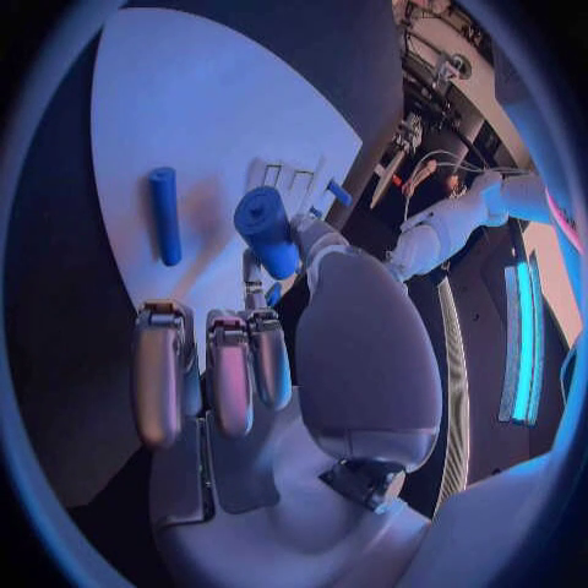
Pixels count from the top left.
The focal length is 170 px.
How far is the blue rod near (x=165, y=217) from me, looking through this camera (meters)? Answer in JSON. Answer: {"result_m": 0.074}
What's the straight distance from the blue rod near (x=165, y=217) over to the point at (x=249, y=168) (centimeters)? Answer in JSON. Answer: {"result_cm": 7.8}
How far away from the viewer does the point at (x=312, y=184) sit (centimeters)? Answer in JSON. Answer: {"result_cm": 22.0}
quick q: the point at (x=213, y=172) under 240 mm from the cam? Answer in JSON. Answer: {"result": true}
